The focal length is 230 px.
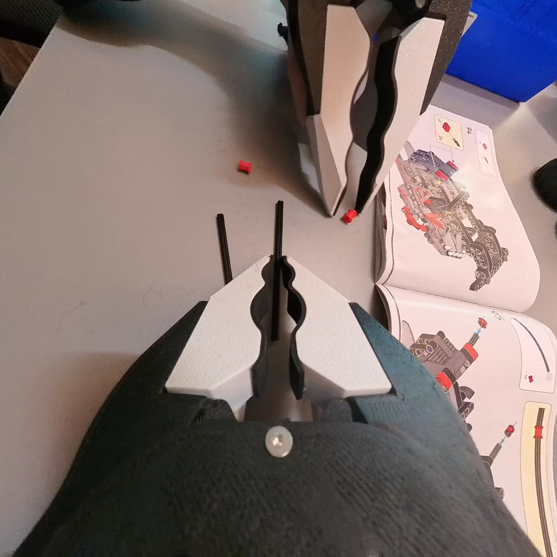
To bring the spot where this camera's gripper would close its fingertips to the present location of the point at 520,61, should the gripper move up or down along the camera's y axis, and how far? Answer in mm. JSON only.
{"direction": "up", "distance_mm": 200}

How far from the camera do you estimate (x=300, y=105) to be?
148 mm

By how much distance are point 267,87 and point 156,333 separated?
210mm

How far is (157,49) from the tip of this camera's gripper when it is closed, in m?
0.19

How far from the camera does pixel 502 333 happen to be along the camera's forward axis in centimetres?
15.6

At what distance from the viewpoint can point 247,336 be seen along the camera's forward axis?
79 mm

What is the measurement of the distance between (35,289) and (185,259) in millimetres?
76

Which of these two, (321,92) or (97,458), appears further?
(321,92)

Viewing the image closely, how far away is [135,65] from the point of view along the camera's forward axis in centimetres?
17.4

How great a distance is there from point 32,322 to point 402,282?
0.717 ft

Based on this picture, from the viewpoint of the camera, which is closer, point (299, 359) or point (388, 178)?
point (299, 359)

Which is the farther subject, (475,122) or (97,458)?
(475,122)

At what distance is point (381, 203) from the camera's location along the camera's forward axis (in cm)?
18.2

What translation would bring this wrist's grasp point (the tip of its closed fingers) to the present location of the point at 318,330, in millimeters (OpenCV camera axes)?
(14, 33, -71)

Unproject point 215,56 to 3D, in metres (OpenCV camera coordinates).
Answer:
(-0.052, -0.183, 0.193)

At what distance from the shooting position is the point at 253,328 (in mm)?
82

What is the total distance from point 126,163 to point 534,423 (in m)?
0.32

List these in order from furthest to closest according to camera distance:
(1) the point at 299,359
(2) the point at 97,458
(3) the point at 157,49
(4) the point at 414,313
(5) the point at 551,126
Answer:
(5) the point at 551,126, (3) the point at 157,49, (4) the point at 414,313, (1) the point at 299,359, (2) the point at 97,458

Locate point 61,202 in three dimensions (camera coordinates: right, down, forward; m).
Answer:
(-0.128, -0.045, 0.138)

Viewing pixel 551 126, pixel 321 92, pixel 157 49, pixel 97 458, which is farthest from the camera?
pixel 551 126

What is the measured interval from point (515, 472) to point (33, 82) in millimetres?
399

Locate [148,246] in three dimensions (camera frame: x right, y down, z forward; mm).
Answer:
(-79, -19, 141)

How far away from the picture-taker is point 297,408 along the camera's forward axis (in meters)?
0.13

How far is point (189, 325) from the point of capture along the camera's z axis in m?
0.08

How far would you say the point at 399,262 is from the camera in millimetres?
162

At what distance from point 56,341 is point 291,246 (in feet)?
0.46

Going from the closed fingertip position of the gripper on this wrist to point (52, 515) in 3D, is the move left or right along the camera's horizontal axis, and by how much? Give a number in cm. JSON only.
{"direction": "left", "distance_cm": 4.2}
